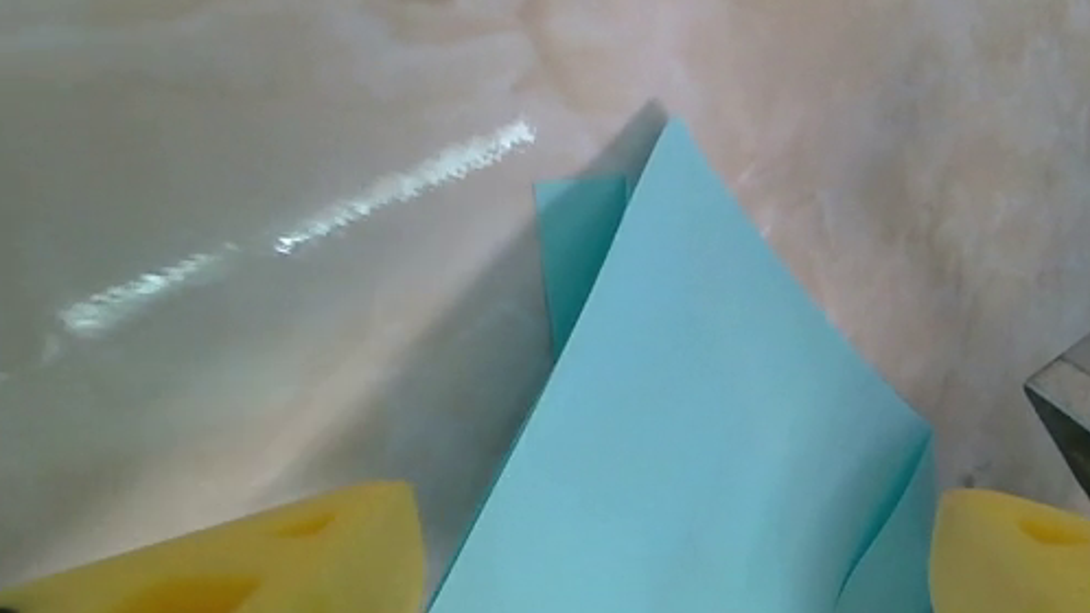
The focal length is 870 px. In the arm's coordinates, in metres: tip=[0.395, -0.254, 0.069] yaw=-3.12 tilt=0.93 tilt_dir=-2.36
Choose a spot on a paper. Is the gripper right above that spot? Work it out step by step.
Paper: at (697, 546)
Going straight down, the gripper lands at: (445, 471)
Gap right in the picture ≈ 0.054 m
Gap up in the picture ≈ -0.019 m
Picture right, in the arm's axes = (cos(yaw), sin(yaw)) = (cos(-3.12), sin(-3.12)) = (-1.000, -0.022)
Picture up, in the arm's axes = (-sin(yaw), cos(yaw)) = (0.022, -1.000)
Move = gap right × picture right + gap up × picture up = 0.054 × (-1.000, -0.022) + (-0.019) × (0.022, -1.000) = (-0.054, 0.018) m
Goal = tip + move = (0.395, -0.254) + (-0.054, 0.018) = (0.341, -0.236) m
Distance to move = √((-0.054)² + 0.018²) = 0.057 m
Lined up (within 0.02 m)? 0.057 ≥ 0.02, so no
